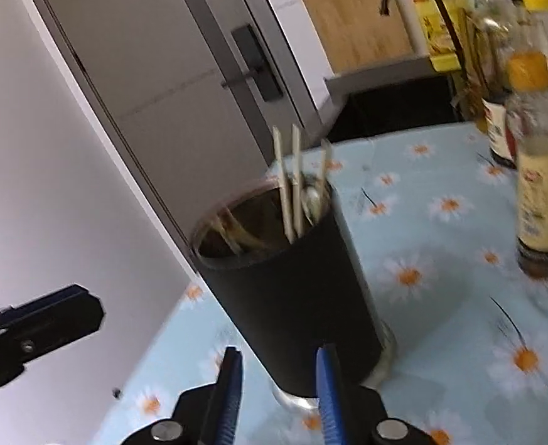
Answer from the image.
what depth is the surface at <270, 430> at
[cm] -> 29.4
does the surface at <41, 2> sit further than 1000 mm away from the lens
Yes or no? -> Yes.
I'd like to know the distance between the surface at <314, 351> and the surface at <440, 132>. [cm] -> 53.0
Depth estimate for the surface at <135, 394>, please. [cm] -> 39.4
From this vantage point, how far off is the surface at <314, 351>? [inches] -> 10.1
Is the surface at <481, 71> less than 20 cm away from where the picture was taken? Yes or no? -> No.
